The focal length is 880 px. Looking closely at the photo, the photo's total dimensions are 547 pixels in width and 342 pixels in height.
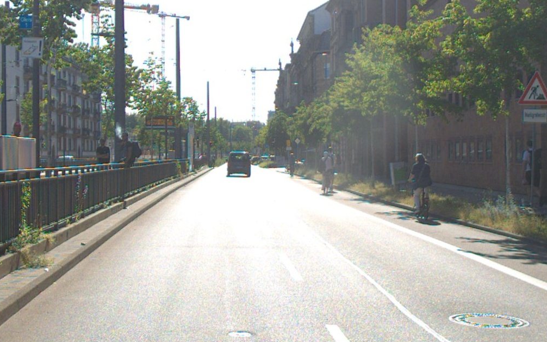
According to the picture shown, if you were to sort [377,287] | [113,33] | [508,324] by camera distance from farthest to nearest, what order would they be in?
[113,33]
[377,287]
[508,324]

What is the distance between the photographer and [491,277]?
12.0 m

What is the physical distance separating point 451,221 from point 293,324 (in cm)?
1480

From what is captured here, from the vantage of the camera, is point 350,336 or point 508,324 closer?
point 350,336

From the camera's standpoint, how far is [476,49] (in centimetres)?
2039

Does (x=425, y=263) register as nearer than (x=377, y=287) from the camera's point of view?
No

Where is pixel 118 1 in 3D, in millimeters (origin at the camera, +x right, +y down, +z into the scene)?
(-4695, -4859, 26230)

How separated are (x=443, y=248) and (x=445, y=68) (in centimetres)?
1668

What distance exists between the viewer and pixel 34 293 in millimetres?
9196

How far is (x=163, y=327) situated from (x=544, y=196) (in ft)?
63.3

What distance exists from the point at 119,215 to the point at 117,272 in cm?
963

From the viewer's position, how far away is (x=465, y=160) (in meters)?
36.2

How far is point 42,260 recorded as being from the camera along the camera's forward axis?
11.1m

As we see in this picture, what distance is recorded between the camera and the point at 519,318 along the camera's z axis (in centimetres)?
911

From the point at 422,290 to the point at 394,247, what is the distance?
16.1ft

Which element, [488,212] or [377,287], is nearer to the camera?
[377,287]

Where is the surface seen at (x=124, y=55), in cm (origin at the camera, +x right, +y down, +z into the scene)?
(-490, -362, 2870)

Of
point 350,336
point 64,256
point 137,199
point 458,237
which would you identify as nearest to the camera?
point 350,336

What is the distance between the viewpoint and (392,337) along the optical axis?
7.85 m

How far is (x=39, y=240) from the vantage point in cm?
1222

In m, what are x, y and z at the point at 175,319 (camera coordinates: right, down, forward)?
(-0.94, 1.37, 8.42)

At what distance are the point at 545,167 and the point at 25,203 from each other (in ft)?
55.7

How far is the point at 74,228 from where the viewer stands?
14742 millimetres
